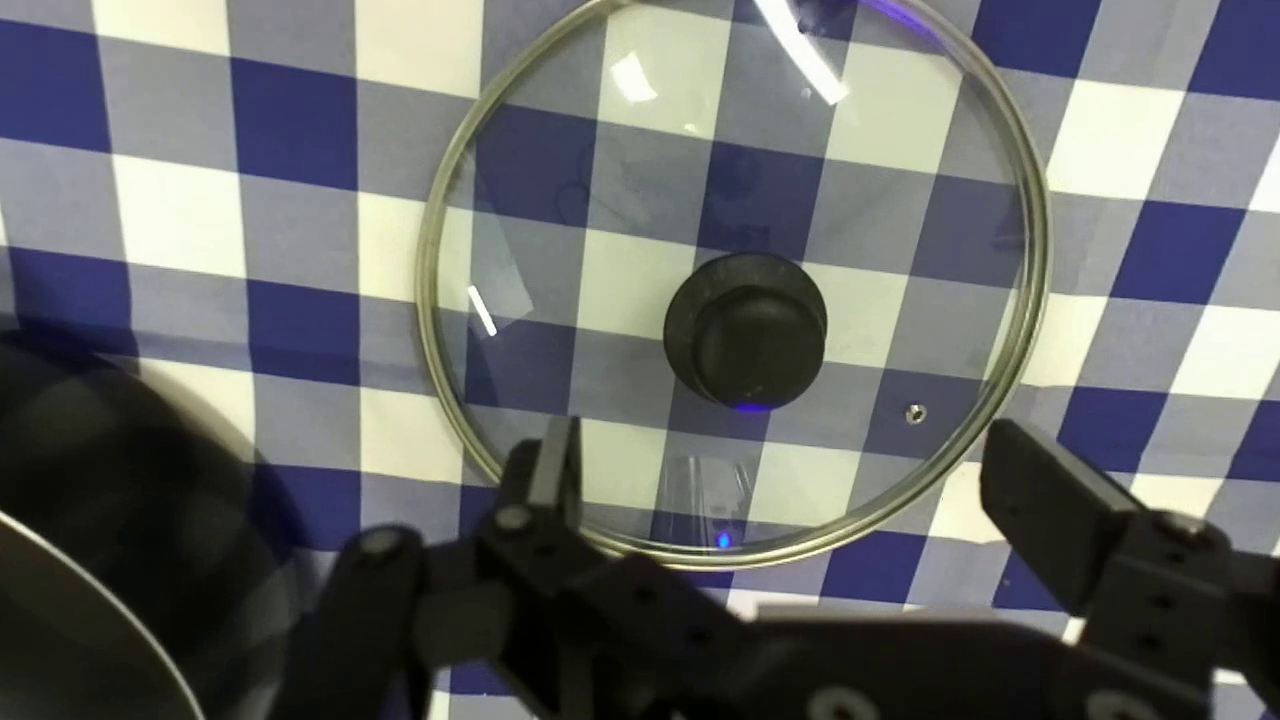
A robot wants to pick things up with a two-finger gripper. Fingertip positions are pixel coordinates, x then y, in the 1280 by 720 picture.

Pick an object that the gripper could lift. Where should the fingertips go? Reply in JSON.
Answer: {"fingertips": [[824, 504], [847, 553]]}

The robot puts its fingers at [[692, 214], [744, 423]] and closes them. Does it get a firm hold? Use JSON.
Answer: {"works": true}

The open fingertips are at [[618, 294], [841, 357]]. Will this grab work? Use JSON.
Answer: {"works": true}

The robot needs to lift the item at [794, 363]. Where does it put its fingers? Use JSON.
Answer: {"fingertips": [[641, 367], [839, 268]]}

